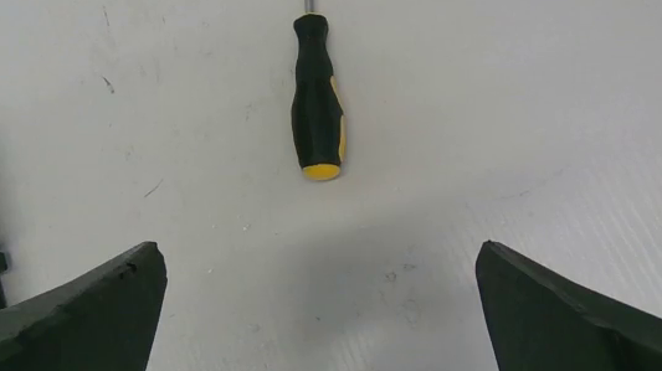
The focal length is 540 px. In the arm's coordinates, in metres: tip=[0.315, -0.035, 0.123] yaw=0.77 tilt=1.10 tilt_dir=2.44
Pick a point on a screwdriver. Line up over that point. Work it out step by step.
Screwdriver: pixel (316, 104)
Where the gripper would land: (370, 275)
Gap right in the image ≈ -0.021 m
Gap up in the image ≈ 0.077 m
Image right, in the arm's axes = (cos(yaw), sin(yaw)) = (cos(0.77), sin(0.77)) = (0.718, 0.696)
Image up, in the arm's axes = (-sin(yaw), cos(yaw)) = (-0.696, 0.718)
Move = gap right × image right + gap up × image up = -0.021 × (0.718, 0.696) + 0.077 × (-0.696, 0.718) = (-0.069, 0.041) m
Goal = tip + move = (0.315, -0.035) + (-0.069, 0.041) = (0.246, 0.006) m
Length of the move = √((-0.069)² + 0.041²) = 0.080 m
Lined up before the move (within 0.02 m)? 0.080 ≥ 0.02, so no
